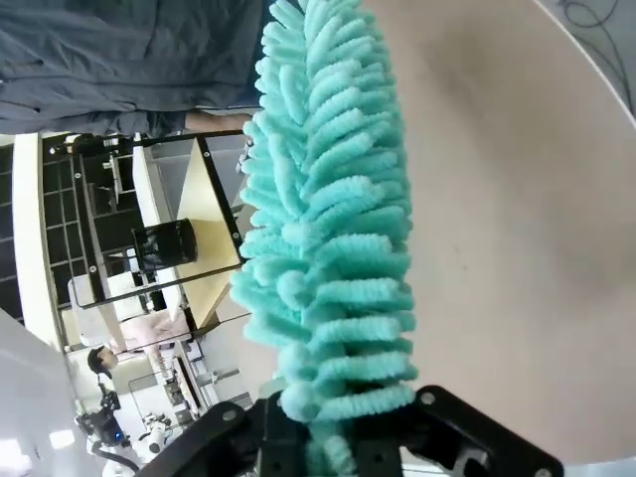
What's the depth to the spot at (502, 392)? Round it.
Answer: 0.34 m
Now find how far the spot at (189, 23) is from the teal duster at (329, 220). Round it.
Answer: 0.57 m
Of the teal duster at (329, 220) and the spot at (106, 13), which lies nearer to the camera?
Answer: The teal duster at (329, 220)
How far from the spot at (502, 392) is the spot at (242, 24)? Round it.
Answer: 0.68 m
